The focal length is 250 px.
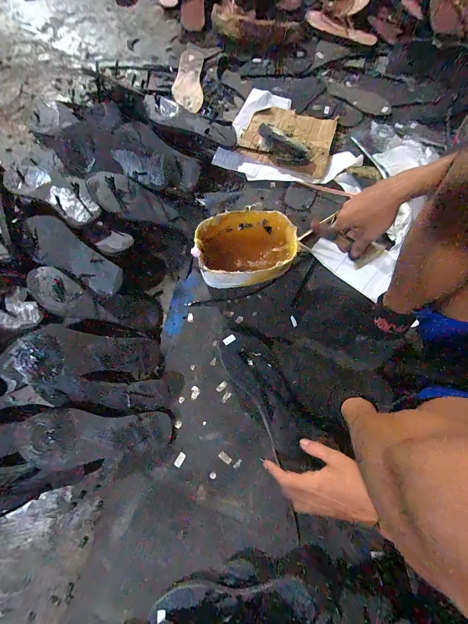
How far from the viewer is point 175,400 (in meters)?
0.50

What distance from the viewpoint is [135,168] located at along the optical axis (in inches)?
20.87

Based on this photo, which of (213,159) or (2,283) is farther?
(213,159)

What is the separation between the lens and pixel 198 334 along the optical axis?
53.4cm

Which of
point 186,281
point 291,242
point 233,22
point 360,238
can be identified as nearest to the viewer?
point 360,238

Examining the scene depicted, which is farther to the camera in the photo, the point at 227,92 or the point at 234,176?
the point at 227,92

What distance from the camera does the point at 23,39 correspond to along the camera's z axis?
0.73m

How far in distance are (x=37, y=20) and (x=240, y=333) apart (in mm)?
1106

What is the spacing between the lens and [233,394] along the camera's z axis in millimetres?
501

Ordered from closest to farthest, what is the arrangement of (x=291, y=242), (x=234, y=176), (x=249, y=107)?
(x=291, y=242), (x=234, y=176), (x=249, y=107)

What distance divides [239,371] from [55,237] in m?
0.44

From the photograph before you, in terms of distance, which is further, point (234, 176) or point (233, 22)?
point (233, 22)

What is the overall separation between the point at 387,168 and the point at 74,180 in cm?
71.8

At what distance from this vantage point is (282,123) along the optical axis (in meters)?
0.67

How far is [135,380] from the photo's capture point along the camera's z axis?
1.616 feet

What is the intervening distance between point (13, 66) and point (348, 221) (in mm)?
1047

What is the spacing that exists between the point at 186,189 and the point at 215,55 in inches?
19.43

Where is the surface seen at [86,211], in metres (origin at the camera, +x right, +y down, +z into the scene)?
(-0.283, -0.193, 0.486)

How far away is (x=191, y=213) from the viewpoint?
23.34 inches

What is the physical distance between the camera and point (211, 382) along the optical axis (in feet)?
1.67

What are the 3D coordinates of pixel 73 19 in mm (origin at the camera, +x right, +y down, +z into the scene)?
(-476, -866, 749)

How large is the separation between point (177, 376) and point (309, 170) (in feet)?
1.92

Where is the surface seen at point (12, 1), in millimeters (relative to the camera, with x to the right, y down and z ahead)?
(-663, -930, 757)
